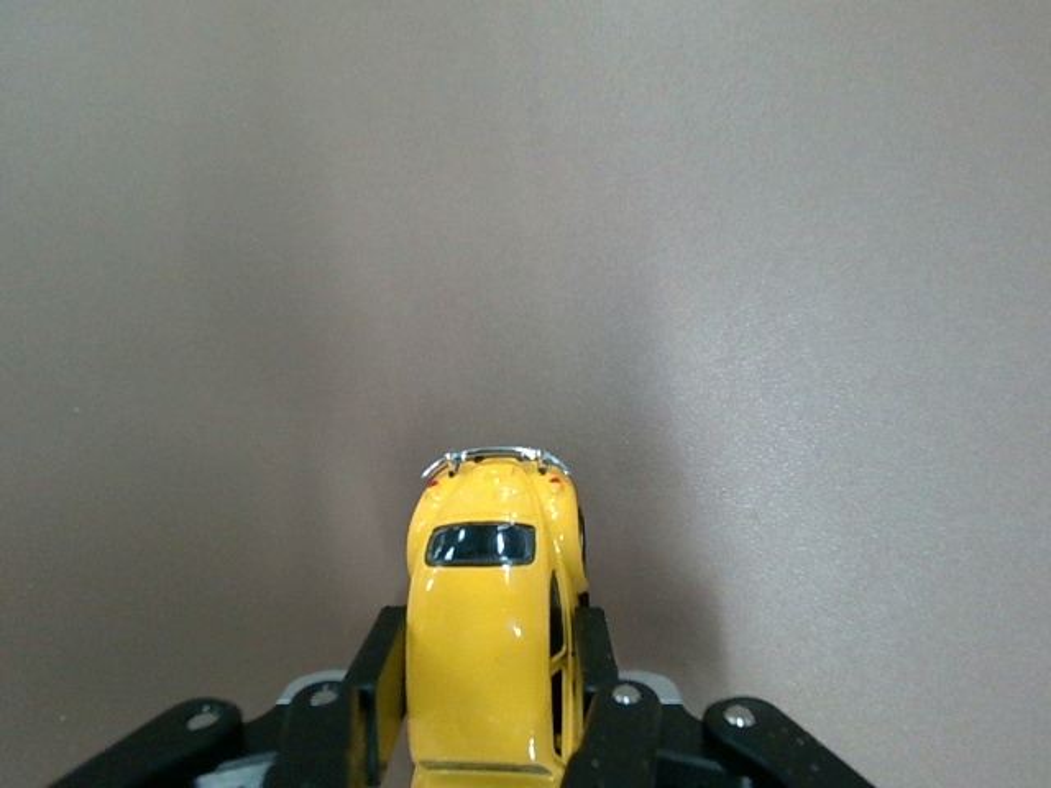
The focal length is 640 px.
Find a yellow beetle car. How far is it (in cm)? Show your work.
Pixel: (498, 581)
Opposite edges: (408, 617), (572, 617)
Apparent span = 572 - 408 = 164 px
True span ~ 3.8 cm
Depth = focal length * true span / apparent span = 640 * 3.8 / 164 = 14.8 cm
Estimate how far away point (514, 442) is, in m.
0.180
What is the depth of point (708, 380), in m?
0.173
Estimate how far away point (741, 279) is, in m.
0.174
